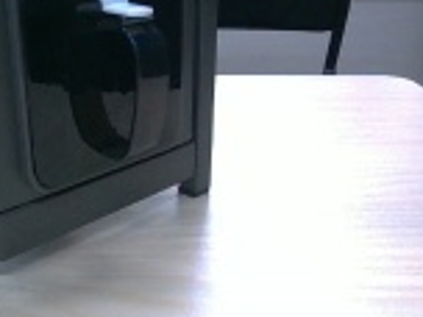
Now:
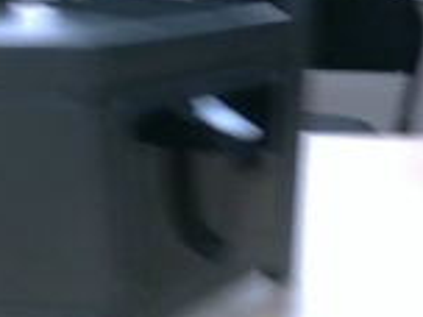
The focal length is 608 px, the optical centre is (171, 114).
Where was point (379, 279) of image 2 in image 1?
[291, 190]
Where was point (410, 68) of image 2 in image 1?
[333, 26]
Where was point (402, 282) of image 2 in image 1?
[313, 192]
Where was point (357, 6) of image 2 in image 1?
out of view
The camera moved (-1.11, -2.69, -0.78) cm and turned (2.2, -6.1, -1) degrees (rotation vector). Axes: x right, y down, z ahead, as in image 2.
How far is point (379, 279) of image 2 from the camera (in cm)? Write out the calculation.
In image 1: (291, 190)
Lens distortion: small
With the camera's turn undone = (291, 190) rotated by (-2.2, 6.1, 1) degrees = (359, 219)
Parallax in y = 219 − 279 = -60 px
Pixels from centre = 219 − 114 = 105 px
Depth = (focal length × move down − pixels from centre × move ahead) / parallax = (608 × (-2.69) − 105 × (-0.78)) / (-60) = (-1635.52 − (-81.9)) / (-60) = -1553.62 / (-60) = 25.9 cm
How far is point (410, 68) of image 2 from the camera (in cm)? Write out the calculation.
In image 1: (333, 26)
Lens distortion: small
With the camera's turn undone = (333, 26) rotated by (-2.2, 6.1, 1) degrees = (405, 51)
Parallax in y = 51 − 68 = -17 px
Pixels from centre = 51 − 114 = -63 px
Depth = (focal length × move down − pixels from centre × move ahead) / parallax = (608 × (-2.69) − (-63) × (-0.78)) / (-17) = (-1635.52 − 49.14) / (-17) = -1684.66 / (-17) = 99.1 cm
